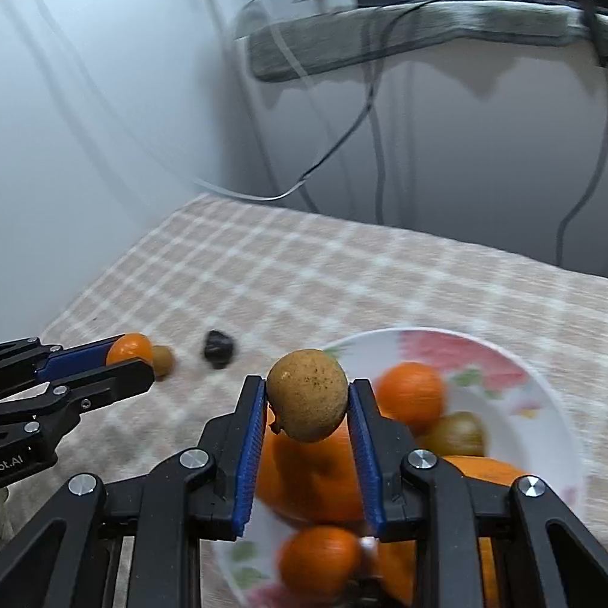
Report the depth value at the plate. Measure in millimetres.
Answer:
About 155 mm.
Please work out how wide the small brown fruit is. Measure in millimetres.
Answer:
About 24 mm.
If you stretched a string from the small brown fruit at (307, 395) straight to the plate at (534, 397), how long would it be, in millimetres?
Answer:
About 127 mm.
